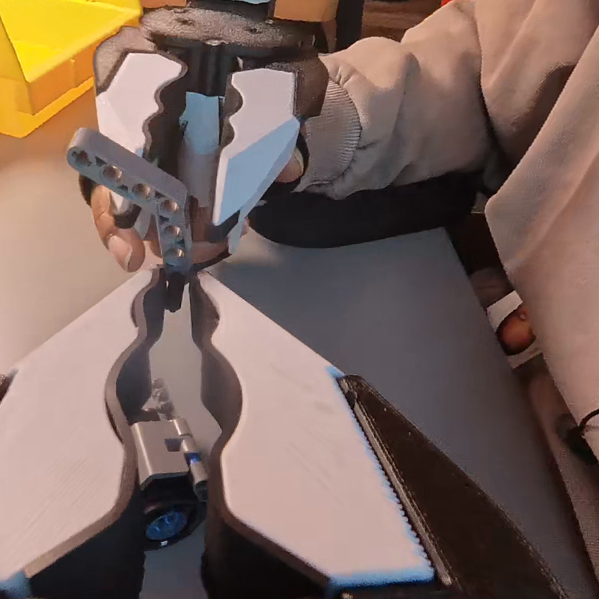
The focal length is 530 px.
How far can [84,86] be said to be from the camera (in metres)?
0.468

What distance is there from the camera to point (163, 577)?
0.189 metres

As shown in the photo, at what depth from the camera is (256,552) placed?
67mm

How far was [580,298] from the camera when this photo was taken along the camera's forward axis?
26.0 cm

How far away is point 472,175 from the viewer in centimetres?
43.0

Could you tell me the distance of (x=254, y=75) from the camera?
0.215 metres

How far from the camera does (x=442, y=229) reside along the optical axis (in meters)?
0.413

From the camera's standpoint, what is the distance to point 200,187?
0.818ft

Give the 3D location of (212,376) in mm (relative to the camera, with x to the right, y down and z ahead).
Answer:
(-19, 16, 104)

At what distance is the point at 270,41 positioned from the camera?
0.763 feet

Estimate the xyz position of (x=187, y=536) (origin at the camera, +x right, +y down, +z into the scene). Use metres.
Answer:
(-0.046, 0.094, 0.199)

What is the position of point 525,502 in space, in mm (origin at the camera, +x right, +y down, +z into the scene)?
(93, 90, 254)
